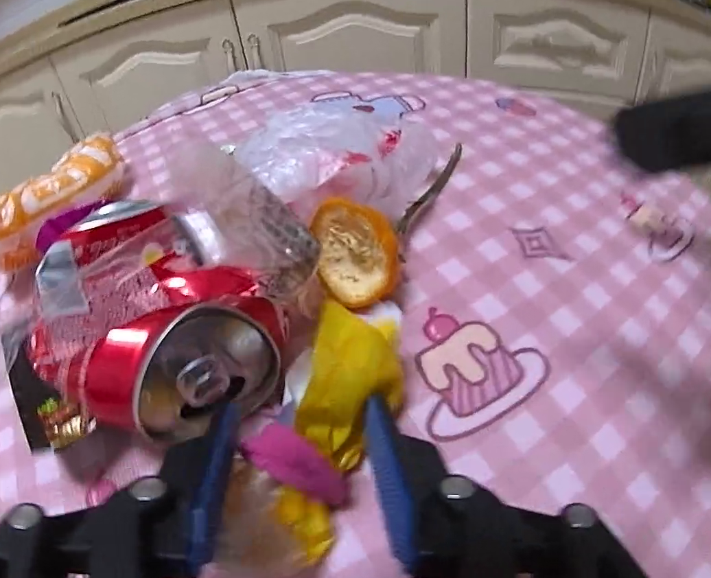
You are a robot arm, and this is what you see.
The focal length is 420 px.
1. What depth does the camera see the crumpled yellow wrapper at (x=346, y=384) at? [inches]
It may not be in the frame, in which case answer n/a.
4.4 inches
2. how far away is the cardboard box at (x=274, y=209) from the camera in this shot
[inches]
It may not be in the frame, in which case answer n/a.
n/a
3. Depth comparison between the point at (x=268, y=5) and the pink scrap at (x=291, y=465): which is farther? It may not be in the frame, in which case answer n/a.
the point at (x=268, y=5)
4. Say which is nearer to the lens: the point at (x=481, y=123) or the orange peel. It may not be in the frame, in which case answer n/a.
the orange peel
5. Which one is farther, camera-wise: the point at (x=633, y=340) or the crushed red can at (x=173, y=363)? It may not be in the frame, in which case answer n/a.
the point at (x=633, y=340)
